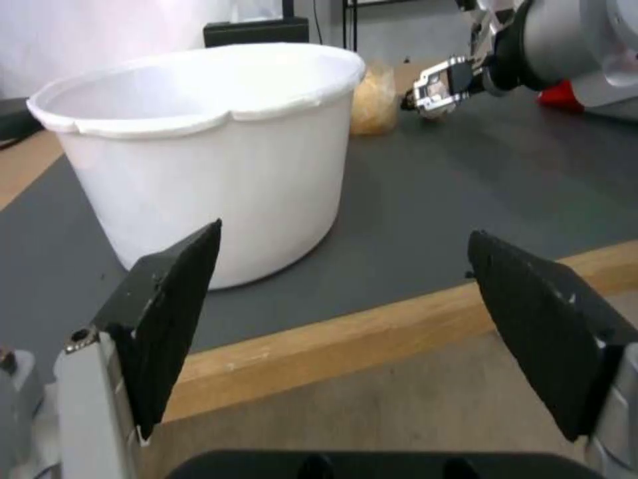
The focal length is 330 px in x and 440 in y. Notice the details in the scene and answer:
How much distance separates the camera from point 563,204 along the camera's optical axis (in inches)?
10.76

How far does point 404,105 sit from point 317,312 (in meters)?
0.35

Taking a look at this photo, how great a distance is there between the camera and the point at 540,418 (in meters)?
1.02

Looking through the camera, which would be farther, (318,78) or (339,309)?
(318,78)

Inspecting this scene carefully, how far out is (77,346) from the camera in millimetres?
71

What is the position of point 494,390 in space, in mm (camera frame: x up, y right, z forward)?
(-380, 600, 1093)

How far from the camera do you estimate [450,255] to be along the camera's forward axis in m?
0.23

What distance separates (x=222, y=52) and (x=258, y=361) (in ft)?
0.86

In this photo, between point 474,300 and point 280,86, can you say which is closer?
point 474,300

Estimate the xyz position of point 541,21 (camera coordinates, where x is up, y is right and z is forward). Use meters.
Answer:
(0.148, 0.201, 0.287)

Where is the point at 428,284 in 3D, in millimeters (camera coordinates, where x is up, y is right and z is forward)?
(-21, 72, 210)

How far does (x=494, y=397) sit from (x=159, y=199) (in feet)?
3.93

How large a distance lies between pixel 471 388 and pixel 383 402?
309 millimetres

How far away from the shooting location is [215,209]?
0.586ft

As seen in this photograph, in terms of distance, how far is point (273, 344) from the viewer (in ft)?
0.60

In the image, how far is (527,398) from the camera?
3.494ft

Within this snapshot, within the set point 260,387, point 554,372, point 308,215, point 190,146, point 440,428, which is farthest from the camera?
point 440,428

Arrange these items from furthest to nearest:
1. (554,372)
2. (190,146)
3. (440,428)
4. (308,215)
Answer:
(440,428) > (308,215) > (190,146) > (554,372)

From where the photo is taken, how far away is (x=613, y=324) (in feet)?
0.24

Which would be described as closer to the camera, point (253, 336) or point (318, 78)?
point (253, 336)

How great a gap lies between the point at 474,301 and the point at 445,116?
0.32m

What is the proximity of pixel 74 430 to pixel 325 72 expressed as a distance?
0.909ft

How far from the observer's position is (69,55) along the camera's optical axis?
68.0 centimetres
